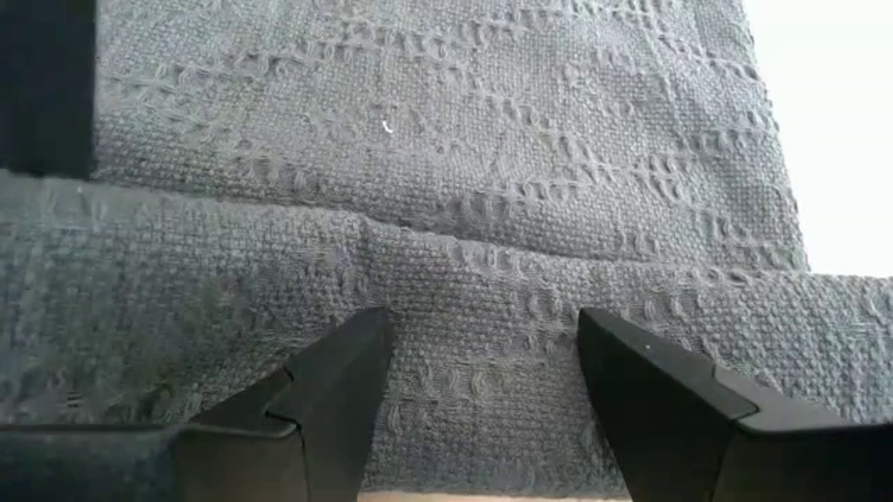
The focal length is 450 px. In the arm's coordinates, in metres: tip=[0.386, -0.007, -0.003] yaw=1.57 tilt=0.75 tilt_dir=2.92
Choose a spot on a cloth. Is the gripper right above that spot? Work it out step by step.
Cloth: pixel (484, 166)
Where the gripper would land: (488, 330)
Offset right in the picture ≈ 0.003 m
Offset up in the picture ≈ 0.050 m
Picture right, in the arm's axes = (cos(yaw), sin(yaw)) = (cos(1.57), sin(1.57)) = (0.001, 1.000)
Picture up, in the arm's axes = (-sin(yaw), cos(yaw)) = (-1.000, 0.001)
Move = offset right · picture right + offset up · picture up = 0.003 · (0.001, 1.000) + 0.050 · (-1.000, 0.001) = (-0.050, 0.003) m
Target = tip + move = (0.386, -0.007) + (-0.050, 0.003) = (0.336, -0.004) m
Distance to move = √((-0.050)² + 0.003²) = 0.050 m
Lined up (within 0.02 m)? 0.050 ≥ 0.02, so no
